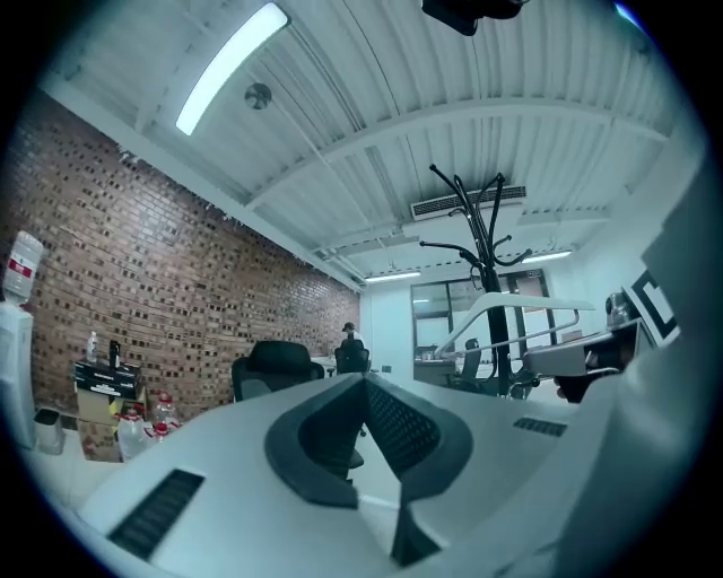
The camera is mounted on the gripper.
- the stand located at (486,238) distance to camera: 0.65m
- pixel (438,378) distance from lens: 4.04m
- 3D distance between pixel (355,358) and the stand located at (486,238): 3.55m
